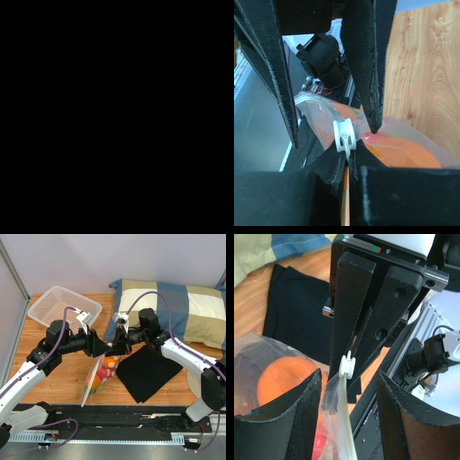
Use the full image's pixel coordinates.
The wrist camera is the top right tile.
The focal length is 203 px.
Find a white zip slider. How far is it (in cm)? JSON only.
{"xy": [343, 136], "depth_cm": 11.8}
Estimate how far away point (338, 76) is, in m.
0.51
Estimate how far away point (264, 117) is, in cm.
60.0
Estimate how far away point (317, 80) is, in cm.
56.3
